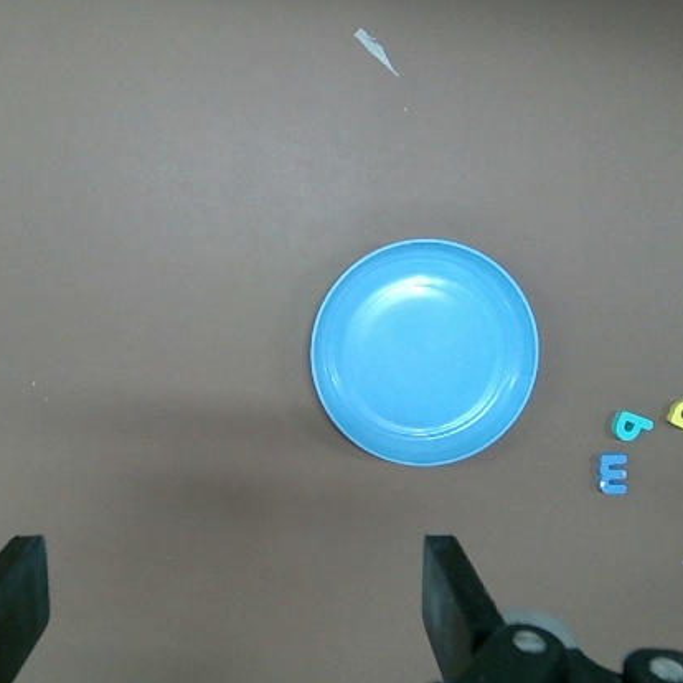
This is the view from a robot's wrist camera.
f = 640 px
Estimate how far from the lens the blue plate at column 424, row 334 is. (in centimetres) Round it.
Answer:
~56 centimetres.
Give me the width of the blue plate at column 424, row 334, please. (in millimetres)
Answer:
~194 millimetres.
